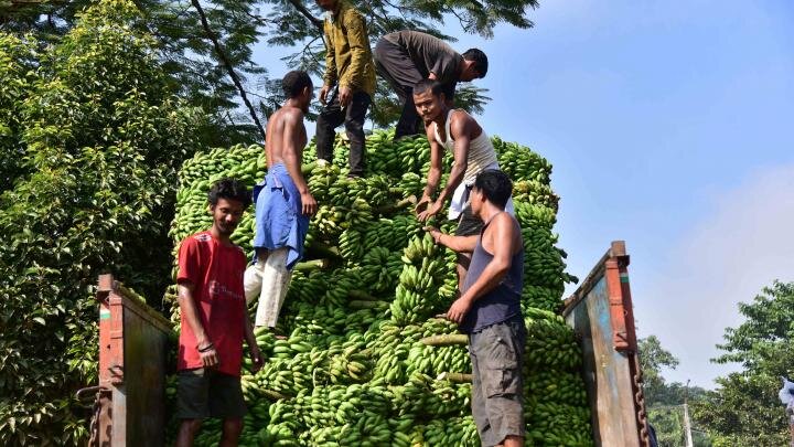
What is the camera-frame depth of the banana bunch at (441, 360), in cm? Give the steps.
Opposite edges: (406, 361), (469, 361)
Physical size across the line of sight: about 37.8 cm
Size in pixels = 469 - 406 = 63 px
Focal length: about 860 px
Distance = focal length * physical size / size in pixels = 860 * 37.8 / 63 = 516.0 cm
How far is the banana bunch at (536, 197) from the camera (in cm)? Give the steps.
Opposite edges: (513, 193), (560, 198)
Physical size across the line of sight: about 37.8 cm
Size in pixels = sqrt((560 - 513)^2 + (198 - 193)^2) = 47 px
Distance = focal length * physical size / size in pixels = 860 * 37.8 / 47 = 691.7 cm
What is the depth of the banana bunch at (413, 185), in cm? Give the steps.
Opposite edges: (397, 184), (425, 184)
Physical size across the line of sight: about 21.6 cm
Size in pixels = 425 - 397 = 28 px
Distance = focal length * physical size / size in pixels = 860 * 21.6 / 28 = 663.4 cm
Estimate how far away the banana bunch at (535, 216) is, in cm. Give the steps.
Opposite edges: (515, 213), (556, 213)
Physical size across the line of sight: about 31.6 cm
Size in pixels = 556 - 515 = 41 px
Distance = focal length * physical size / size in pixels = 860 * 31.6 / 41 = 662.8 cm
